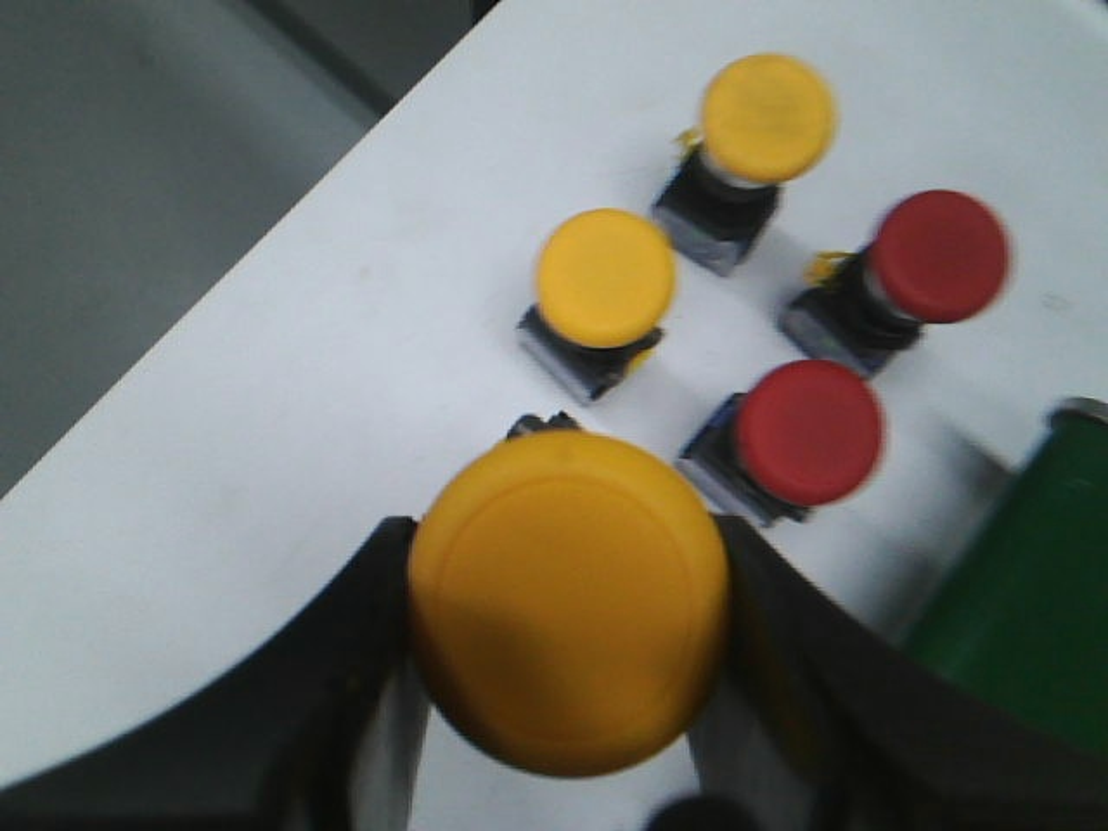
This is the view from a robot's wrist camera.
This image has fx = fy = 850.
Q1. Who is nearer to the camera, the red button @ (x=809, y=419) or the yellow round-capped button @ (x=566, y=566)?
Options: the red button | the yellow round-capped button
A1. the yellow round-capped button

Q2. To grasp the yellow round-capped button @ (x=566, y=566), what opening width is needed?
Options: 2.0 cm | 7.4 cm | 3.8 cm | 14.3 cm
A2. 3.8 cm

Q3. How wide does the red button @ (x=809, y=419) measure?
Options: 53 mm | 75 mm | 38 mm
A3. 38 mm

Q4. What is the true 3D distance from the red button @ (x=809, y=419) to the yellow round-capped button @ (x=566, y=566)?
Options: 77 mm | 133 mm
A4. 133 mm

